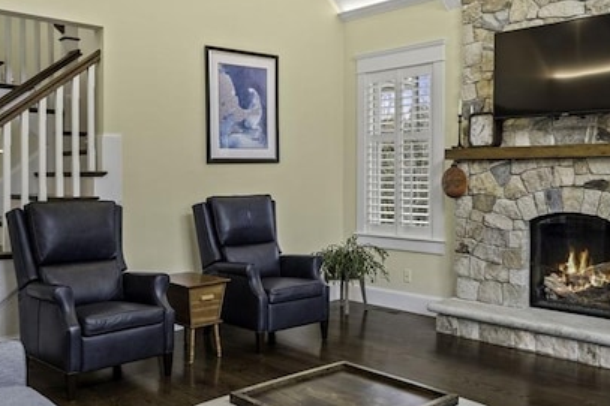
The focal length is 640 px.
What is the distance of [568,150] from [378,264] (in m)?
2.09

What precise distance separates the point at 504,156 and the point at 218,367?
272 centimetres

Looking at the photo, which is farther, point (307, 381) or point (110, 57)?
point (110, 57)

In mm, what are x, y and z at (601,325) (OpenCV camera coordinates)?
(2063, 854, 4355)

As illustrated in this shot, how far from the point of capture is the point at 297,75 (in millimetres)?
6234

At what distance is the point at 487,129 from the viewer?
5.25 m

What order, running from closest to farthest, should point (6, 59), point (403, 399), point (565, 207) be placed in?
point (403, 399) → point (565, 207) → point (6, 59)

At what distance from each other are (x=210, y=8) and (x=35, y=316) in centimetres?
298

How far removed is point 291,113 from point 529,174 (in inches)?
93.0

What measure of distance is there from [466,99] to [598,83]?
1.19 meters

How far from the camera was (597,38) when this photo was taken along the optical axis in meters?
4.49

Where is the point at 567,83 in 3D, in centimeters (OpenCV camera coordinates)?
(196, -90, 466)

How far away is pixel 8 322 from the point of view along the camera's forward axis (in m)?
4.59

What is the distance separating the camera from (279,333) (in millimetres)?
5216

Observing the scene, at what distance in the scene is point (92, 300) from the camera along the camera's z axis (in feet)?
13.9

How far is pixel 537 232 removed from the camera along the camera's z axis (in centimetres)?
505

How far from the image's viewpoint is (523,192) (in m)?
5.03

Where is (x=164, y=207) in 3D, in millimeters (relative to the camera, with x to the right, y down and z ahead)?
(-1166, 35, 5374)

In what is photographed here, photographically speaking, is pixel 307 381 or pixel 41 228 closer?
pixel 307 381

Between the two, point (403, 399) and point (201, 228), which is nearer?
point (403, 399)

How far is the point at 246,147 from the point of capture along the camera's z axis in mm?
5852

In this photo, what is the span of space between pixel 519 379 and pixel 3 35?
521 cm

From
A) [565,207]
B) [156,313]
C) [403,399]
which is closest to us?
[403,399]
